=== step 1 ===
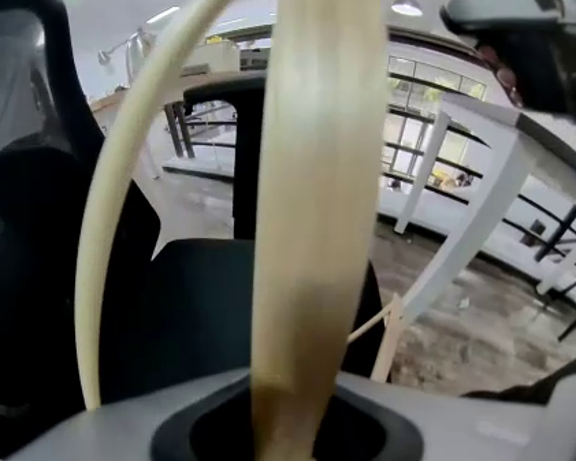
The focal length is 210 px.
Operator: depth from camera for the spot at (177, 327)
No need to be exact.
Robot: 27 centimeters
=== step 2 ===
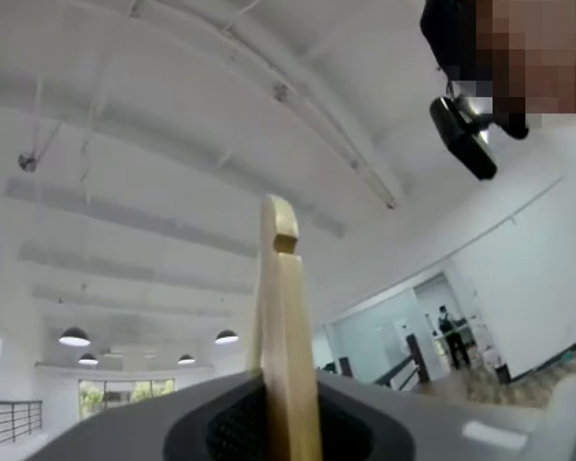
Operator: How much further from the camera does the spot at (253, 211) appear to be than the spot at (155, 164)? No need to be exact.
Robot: 108 centimeters
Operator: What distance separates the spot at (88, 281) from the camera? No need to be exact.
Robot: 313 centimeters
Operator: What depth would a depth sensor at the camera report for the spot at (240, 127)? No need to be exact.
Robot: 225 centimeters
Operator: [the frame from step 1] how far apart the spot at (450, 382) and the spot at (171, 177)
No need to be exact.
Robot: 229 centimeters
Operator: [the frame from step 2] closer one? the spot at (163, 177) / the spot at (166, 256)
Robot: the spot at (163, 177)
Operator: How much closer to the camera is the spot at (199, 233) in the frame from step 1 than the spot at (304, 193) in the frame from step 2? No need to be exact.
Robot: 214 centimeters
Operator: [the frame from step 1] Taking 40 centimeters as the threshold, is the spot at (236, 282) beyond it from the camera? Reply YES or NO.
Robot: NO
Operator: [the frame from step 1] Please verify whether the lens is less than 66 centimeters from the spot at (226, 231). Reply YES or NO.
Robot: NO
